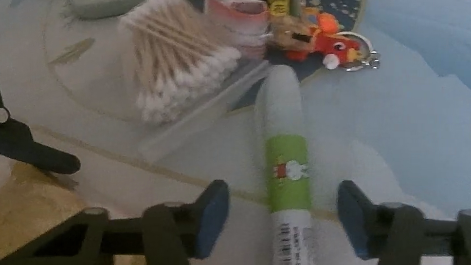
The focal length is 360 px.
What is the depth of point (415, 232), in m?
0.080
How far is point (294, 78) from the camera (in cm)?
18.7
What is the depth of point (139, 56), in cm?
18.9
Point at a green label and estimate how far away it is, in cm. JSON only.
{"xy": [286, 159], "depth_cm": 16.0}
